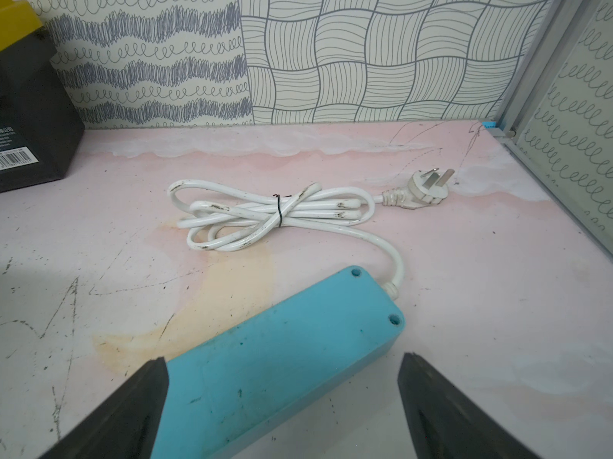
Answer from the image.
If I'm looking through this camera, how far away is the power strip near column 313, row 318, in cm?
It's about 16.0 cm away.

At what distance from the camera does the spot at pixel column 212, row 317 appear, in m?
0.190 m from the camera.

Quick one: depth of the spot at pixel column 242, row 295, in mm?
Estimated at 203 mm.

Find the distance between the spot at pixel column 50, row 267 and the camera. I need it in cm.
Maybe 21.5 cm.

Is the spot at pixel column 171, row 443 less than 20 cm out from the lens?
yes

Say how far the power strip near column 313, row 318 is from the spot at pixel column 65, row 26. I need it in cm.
Best guess: 49.8 cm.

